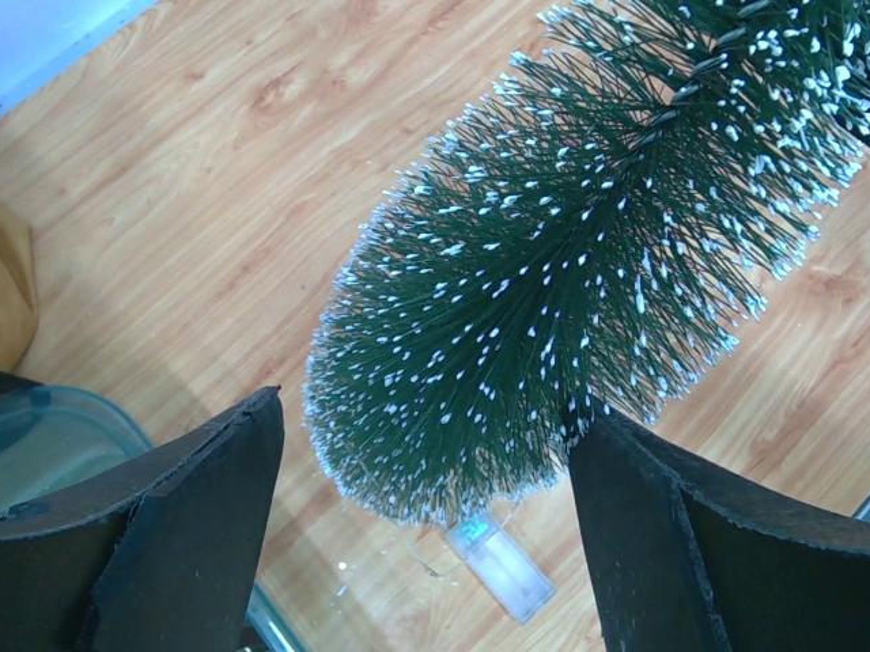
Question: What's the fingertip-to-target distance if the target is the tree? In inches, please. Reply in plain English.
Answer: Something like 2 inches.

